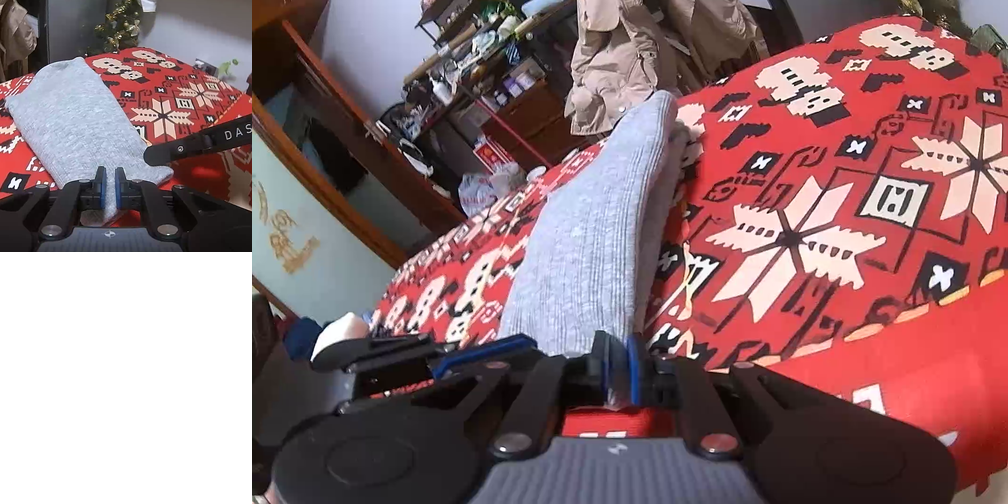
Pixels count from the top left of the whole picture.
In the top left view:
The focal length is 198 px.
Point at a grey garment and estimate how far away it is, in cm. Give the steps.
Pixel: (79, 122)
Endpoints: (44, 166), (123, 111)
Size in pixels = sqrt((123 - 44)^2 + (166 - 111)^2) = 96 px
True size ≈ 10.7 cm
Depth = focal length * true size / size in pixels = 198 * 10.7 / 96 = 22.1 cm
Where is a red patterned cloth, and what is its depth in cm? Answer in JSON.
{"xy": [177, 101], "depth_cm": 32.6}
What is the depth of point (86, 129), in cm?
20.4
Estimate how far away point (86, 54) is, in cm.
152.9
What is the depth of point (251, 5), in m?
0.661
